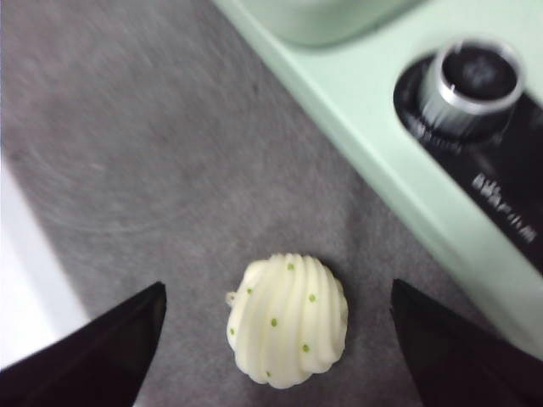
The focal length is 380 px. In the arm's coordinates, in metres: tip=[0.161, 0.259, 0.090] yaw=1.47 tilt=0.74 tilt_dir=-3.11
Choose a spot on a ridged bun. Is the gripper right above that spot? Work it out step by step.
Ridged bun: at (288, 319)
Where the gripper would land: (290, 306)
Offset right in the image ≈ -0.001 m
Offset up in the image ≈ -0.005 m
Image right, in the arm's axes = (cos(yaw), sin(yaw)) = (cos(1.47), sin(1.47)) = (0.101, 0.995)
Image up, in the arm's axes = (-sin(yaw), cos(yaw)) = (-0.995, 0.101)
Move = offset right * image right + offset up * image up = -0.001 * (0.101, 0.995) + (-0.005) * (-0.995, 0.101) = (0.005, -0.002) m
Goal = tip + move = (0.161, 0.259) + (0.005, -0.002) = (0.166, 0.257) m
Length of the move = sqrt(0.005^2 + (-0.002)^2) = 0.005 m
Lined up (within 0.02 m)? 0.005 < 0.02, so yes
